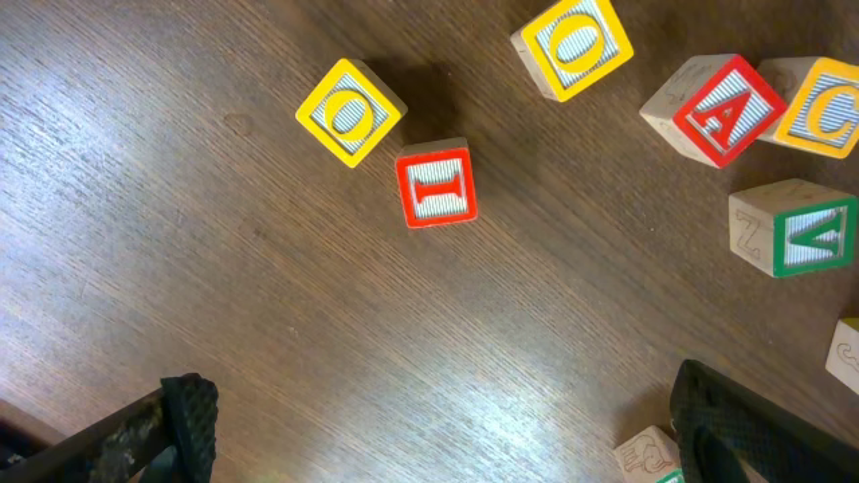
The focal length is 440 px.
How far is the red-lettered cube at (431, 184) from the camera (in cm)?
17.1
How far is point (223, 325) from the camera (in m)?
0.241
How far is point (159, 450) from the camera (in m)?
0.071
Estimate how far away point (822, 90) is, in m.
0.155
